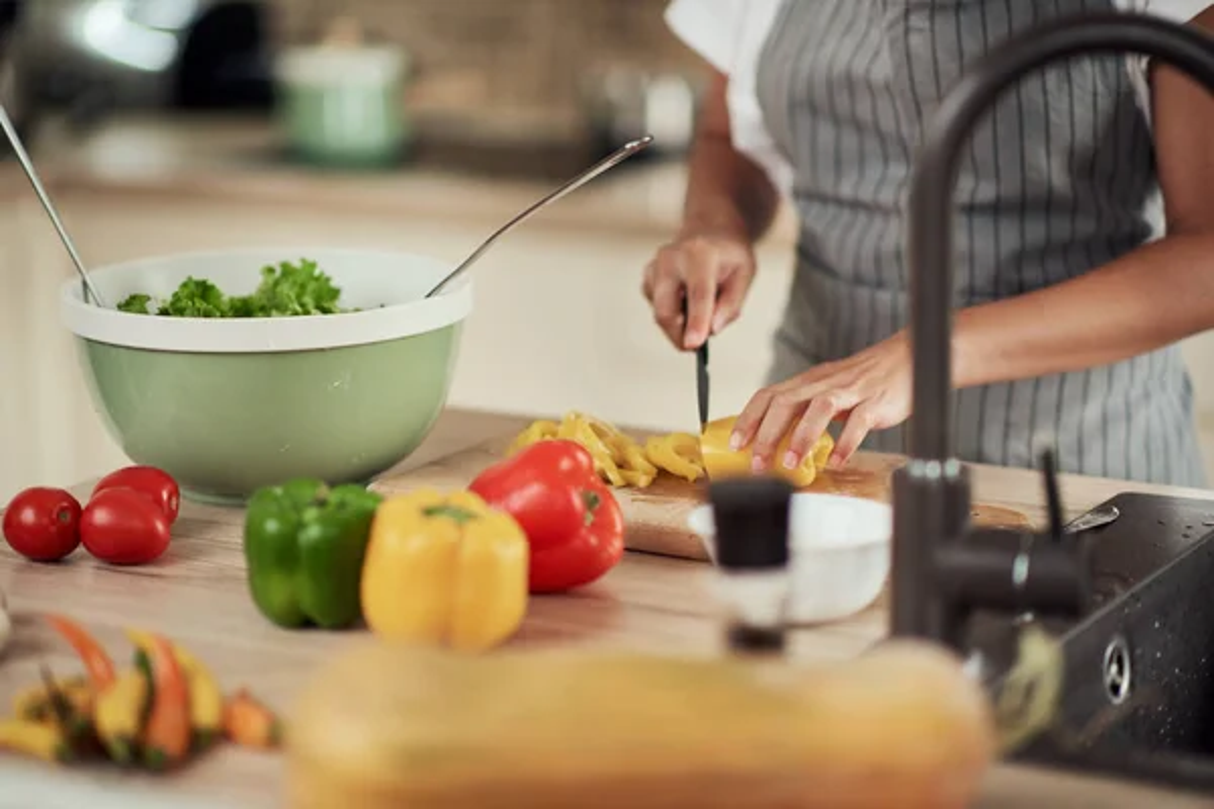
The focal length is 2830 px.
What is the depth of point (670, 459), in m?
1.855
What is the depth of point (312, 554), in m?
1.551
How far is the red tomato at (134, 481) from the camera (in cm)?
171.9
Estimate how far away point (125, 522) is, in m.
1.662
